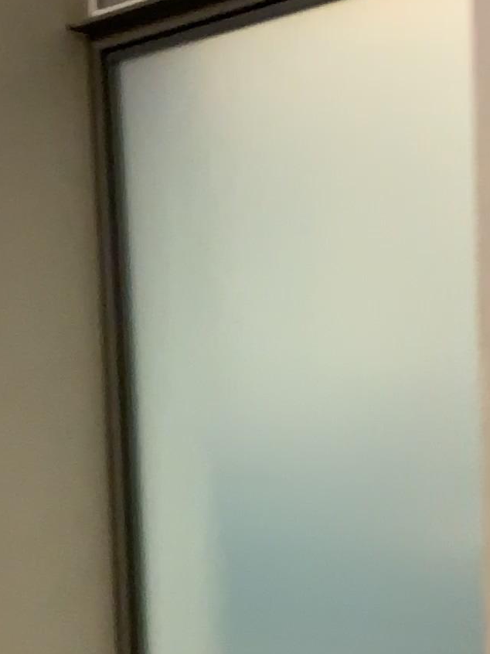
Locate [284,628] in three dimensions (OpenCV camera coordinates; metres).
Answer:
(0.08, 0.60, 2.42)

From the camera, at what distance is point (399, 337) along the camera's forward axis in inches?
86.7

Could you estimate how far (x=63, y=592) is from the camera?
2.70 m

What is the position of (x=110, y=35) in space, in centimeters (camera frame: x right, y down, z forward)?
(-29, -62, 273)

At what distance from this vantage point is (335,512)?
7.61 feet

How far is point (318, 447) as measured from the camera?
7.69 ft

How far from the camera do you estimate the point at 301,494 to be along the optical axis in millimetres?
2380

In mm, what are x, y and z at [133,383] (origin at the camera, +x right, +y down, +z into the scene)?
(-247, 128, 2759)

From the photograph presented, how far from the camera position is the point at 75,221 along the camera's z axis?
2.75m

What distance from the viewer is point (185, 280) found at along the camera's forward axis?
2.59 metres

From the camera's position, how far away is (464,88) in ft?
6.80

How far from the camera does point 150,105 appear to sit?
8.76 feet
